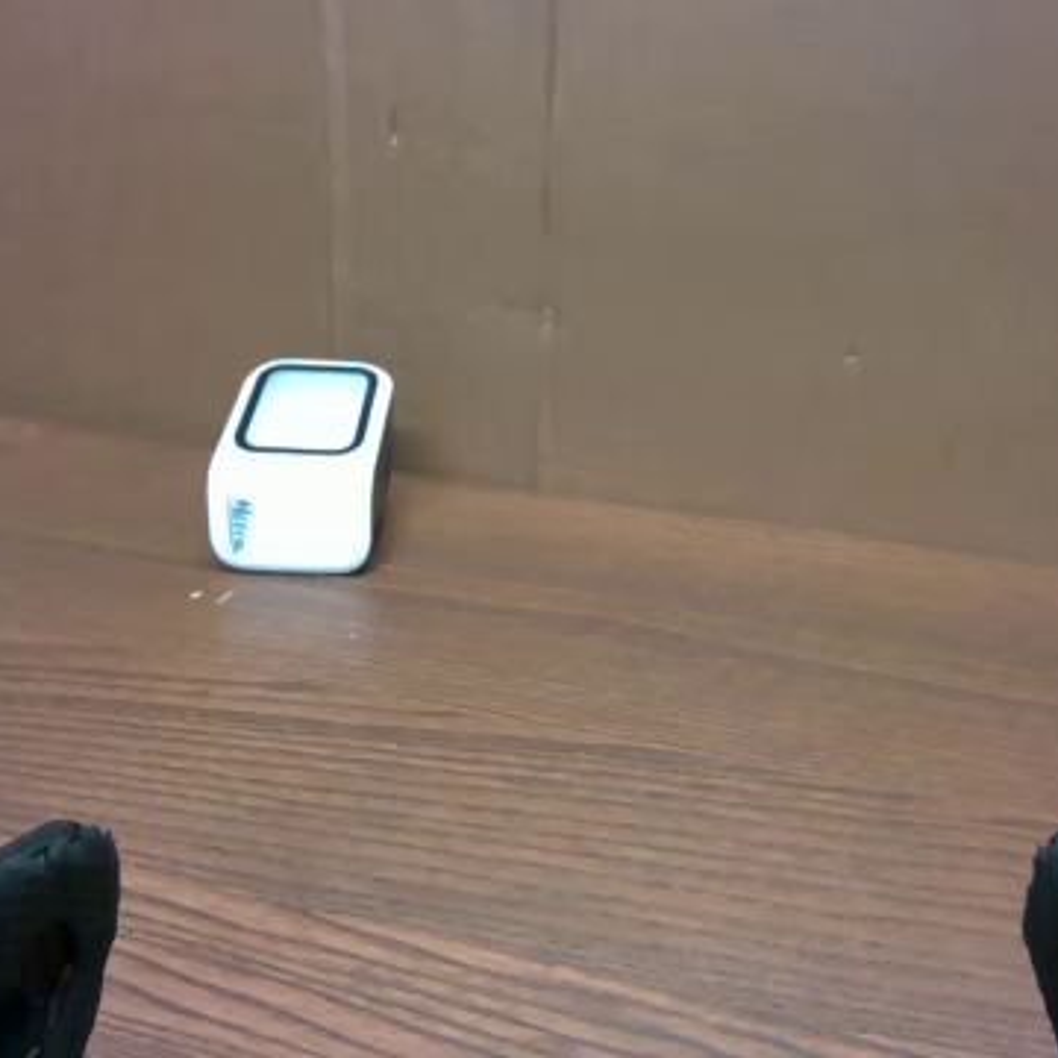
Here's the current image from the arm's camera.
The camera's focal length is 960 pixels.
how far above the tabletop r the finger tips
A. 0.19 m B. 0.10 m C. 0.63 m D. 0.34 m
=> A
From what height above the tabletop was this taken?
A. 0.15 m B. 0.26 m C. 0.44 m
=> B
